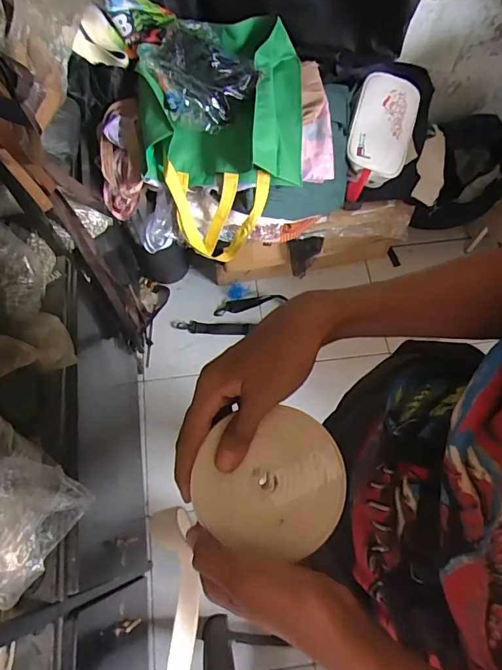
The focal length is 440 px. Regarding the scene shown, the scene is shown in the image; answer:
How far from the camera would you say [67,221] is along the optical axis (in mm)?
729

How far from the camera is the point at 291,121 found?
3.135ft

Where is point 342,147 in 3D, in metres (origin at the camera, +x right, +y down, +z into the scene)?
(0.215, -0.442, 1.040)

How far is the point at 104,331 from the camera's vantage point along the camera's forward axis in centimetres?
108.0

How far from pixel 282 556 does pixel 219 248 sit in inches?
36.72

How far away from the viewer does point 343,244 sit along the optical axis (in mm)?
1382

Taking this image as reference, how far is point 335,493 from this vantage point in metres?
0.303

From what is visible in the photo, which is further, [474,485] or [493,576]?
[474,485]

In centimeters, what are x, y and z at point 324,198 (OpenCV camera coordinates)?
(18.0, -33.2, 107.7)

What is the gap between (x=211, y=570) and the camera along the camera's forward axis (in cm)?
26.9

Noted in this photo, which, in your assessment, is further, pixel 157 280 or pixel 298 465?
pixel 157 280

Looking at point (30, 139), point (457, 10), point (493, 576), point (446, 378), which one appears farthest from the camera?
point (457, 10)

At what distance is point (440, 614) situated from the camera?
0.296m

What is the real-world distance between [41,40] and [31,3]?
6.7cm

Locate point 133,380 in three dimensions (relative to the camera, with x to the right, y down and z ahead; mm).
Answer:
(-338, 132, 1267)

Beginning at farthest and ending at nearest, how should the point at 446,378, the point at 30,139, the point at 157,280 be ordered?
the point at 157,280 > the point at 30,139 > the point at 446,378

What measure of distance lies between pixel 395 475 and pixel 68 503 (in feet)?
1.416

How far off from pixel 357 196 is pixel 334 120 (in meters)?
0.224

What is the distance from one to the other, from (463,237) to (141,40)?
1204 mm

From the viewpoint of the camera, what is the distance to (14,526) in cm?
51.9

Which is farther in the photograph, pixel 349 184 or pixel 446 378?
pixel 349 184

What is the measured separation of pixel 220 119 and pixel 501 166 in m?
0.930

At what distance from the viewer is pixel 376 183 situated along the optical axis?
1.140 metres
